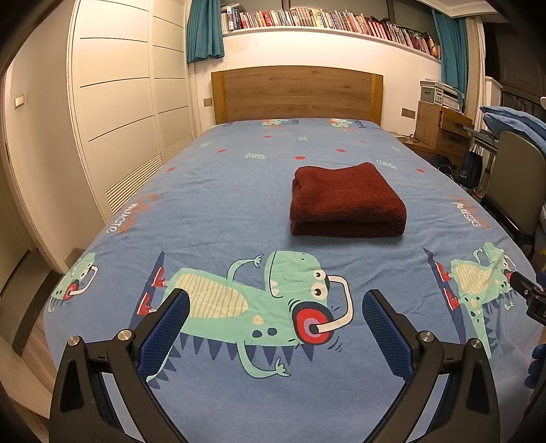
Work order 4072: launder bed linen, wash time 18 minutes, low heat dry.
[request] depth from camera for the blue bedsheet located at (218, 211)
Measure in centimetres.
[reply] approximately 42.0 centimetres
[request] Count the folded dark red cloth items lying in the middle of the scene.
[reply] There is one.
[request] Can you tell if the dark red fleece garment located at (346, 200) is more than 50 centimetres away from the camera?
[reply] nope
[request] How far back from the lens is the wooden headboard located at (296, 94) in centimetres?
[reply] approximately 159.8 centimetres
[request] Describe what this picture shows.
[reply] A gripper's two dark fingers reach over a bed with a blue cartoon-print sheet, on which a folded dark red cloth item lies, with a wooden headboard and a shelf of books behind.
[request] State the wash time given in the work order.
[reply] The wash time is 18 minutes.
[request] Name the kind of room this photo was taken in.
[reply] It was taken in a bedroom.
